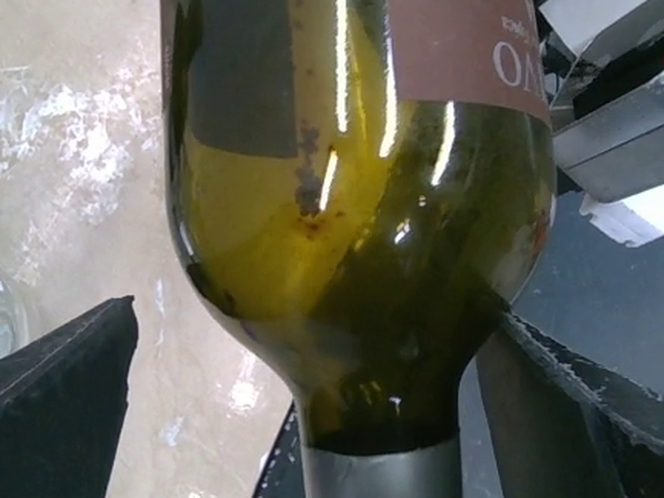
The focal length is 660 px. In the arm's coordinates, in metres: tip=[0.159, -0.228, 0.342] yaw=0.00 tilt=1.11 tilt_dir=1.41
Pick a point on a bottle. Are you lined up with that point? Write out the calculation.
Bottle: pixel (363, 166)
Where the gripper would land if lowered straight down: (303, 310)
Gap right in the picture ≈ -0.008 m, ignoring height (the point only appears right of the landing spot because of the viewpoint)
Gap up in the picture ≈ 0.016 m
Picture right, in the arm's axes = (cos(yaw), sin(yaw)) = (cos(0.00), sin(0.00)) = (1.000, 0.000)
Picture up, in the arm's axes = (-sin(yaw), cos(yaw)) = (0.000, 1.000)
Move = gap right × picture right + gap up × picture up = -0.008 × (1.000, 0.000) + 0.016 × (0.000, 1.000) = (-0.008, 0.016) m
Target = tip + move = (0.159, -0.228) + (-0.008, 0.016) = (0.151, -0.212) m
Distance to move = √((-0.008)² + 0.016²) = 0.018 m
Lined up (within 0.02 m)? 0.018 < 0.02, so yes
